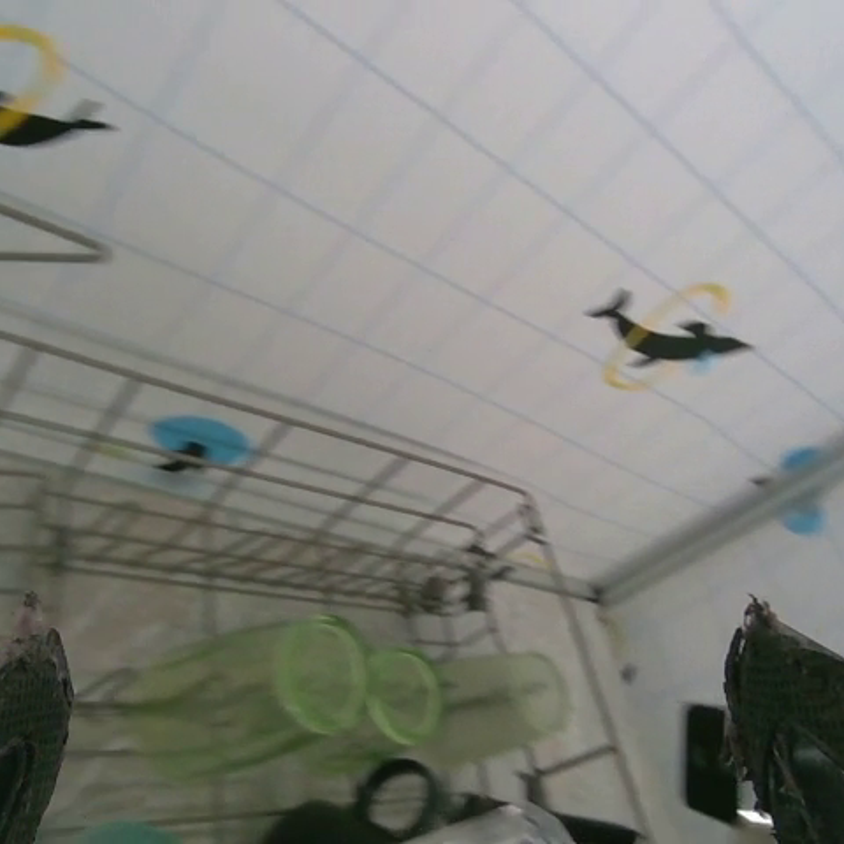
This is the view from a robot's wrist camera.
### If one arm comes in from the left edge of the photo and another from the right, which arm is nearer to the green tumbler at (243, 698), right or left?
left

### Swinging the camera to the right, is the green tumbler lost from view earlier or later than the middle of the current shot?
earlier

